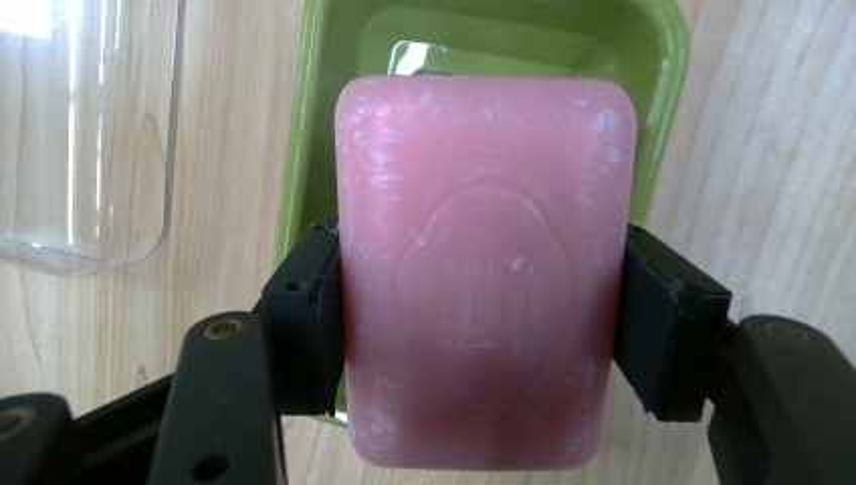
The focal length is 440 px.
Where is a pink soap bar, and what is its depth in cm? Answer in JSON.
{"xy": [485, 160], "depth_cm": 6.3}
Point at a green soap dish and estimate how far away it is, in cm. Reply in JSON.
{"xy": [604, 39], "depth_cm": 11.7}
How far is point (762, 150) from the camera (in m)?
0.129
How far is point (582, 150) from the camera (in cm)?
6.3
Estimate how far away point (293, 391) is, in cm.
6.8
